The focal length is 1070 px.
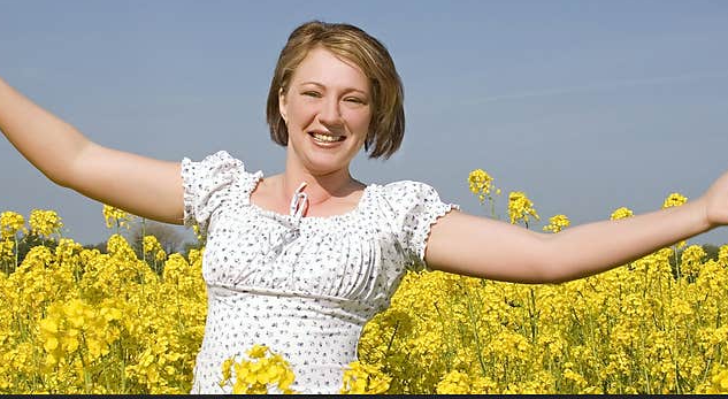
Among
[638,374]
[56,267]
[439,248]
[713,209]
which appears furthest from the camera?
[56,267]

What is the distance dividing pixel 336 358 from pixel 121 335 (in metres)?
0.68

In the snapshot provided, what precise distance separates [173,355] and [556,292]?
9.05 ft

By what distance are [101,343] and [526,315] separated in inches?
141

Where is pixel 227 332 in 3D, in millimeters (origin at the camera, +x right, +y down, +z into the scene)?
(-439, 427, 3425)

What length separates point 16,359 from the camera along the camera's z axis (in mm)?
4373

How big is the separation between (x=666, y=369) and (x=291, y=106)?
236cm

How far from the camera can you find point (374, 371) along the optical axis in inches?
116

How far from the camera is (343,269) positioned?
11.1 feet

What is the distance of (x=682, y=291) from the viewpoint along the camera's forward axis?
23.6 feet

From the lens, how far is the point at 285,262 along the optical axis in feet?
11.1

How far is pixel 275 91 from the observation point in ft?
12.6

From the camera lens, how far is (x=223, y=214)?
3609 mm

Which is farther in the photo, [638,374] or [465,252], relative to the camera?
[638,374]

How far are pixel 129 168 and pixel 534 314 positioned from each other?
123 inches

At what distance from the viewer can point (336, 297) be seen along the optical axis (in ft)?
11.1

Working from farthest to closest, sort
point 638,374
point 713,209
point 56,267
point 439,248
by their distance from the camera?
point 56,267
point 638,374
point 439,248
point 713,209

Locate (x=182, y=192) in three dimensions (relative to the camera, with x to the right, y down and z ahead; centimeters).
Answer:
(-63, -2, 369)

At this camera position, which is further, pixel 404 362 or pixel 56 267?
pixel 56 267

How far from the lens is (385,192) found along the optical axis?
3.63m

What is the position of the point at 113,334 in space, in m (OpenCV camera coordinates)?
(-0.72, 0.39, 3.07)

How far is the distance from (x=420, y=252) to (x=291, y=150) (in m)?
0.59

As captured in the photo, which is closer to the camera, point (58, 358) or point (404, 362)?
point (58, 358)
